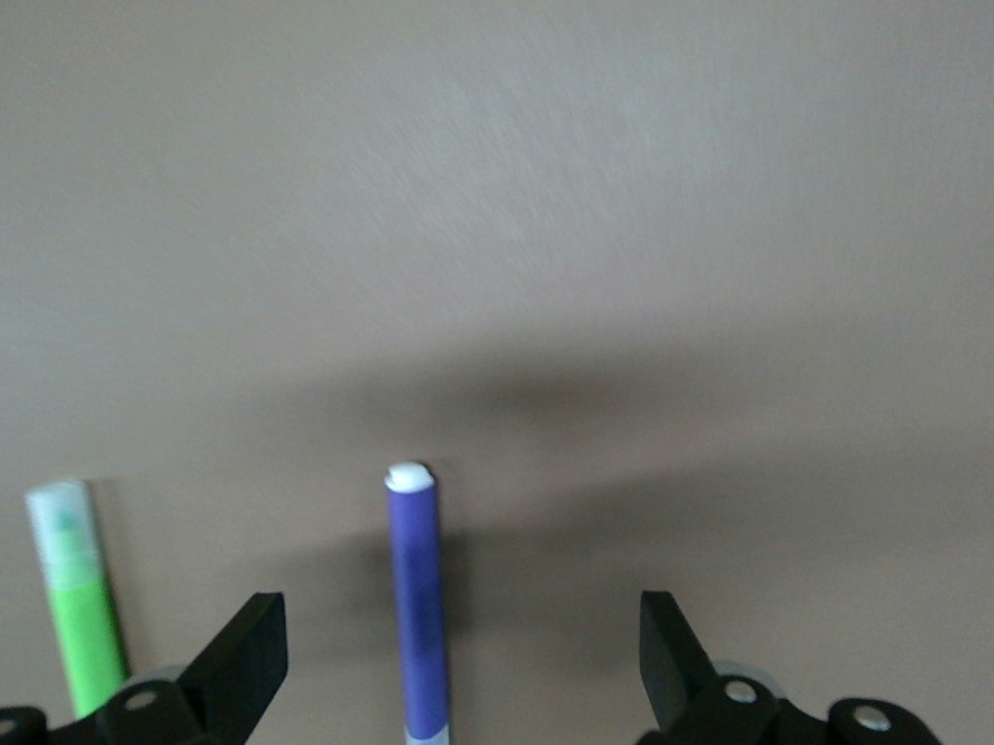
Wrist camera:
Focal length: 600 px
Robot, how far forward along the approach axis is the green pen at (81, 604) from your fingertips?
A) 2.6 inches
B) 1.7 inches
B) 1.7 inches
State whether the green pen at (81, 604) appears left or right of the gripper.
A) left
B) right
A) left
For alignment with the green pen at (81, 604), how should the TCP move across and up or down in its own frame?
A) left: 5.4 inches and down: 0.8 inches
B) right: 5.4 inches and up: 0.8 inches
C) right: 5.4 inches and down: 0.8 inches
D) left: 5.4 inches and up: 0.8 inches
A) left: 5.4 inches and down: 0.8 inches
